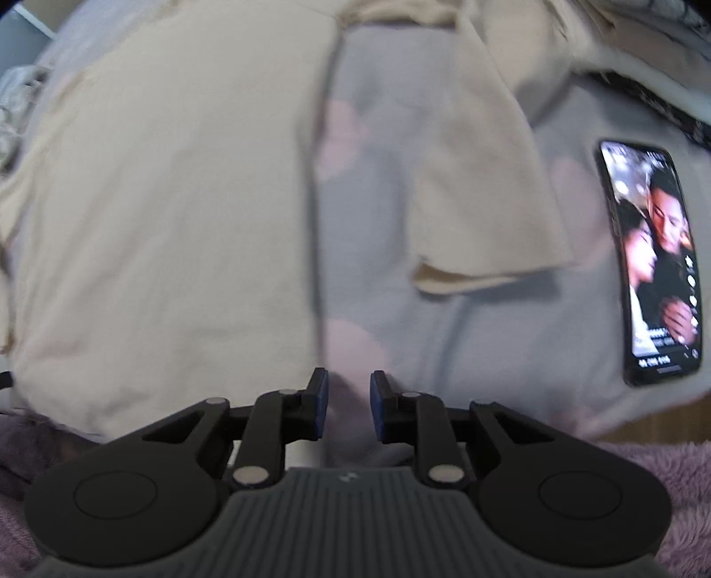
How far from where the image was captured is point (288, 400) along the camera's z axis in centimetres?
9.6

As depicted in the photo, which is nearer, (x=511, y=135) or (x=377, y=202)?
(x=511, y=135)

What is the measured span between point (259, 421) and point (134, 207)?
0.733 ft

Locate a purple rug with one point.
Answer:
[667, 463]

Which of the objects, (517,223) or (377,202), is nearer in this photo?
(517,223)

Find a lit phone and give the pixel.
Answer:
(653,262)

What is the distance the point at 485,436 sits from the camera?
7.2 cm

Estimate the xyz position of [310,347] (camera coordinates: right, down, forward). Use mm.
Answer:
(-21, 27, 181)

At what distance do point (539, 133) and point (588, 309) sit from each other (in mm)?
116

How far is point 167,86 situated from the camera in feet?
0.77

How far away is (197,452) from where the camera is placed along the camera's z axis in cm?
6.1

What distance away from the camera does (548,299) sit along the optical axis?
16.1cm

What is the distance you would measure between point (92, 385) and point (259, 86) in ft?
0.90

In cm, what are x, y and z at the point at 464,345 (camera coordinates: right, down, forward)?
(6.0, 2.5, 16.7)

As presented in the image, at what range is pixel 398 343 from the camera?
173mm

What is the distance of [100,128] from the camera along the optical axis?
24.7cm

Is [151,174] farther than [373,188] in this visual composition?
Yes

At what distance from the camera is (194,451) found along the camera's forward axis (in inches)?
2.39

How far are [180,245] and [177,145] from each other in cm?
8.8
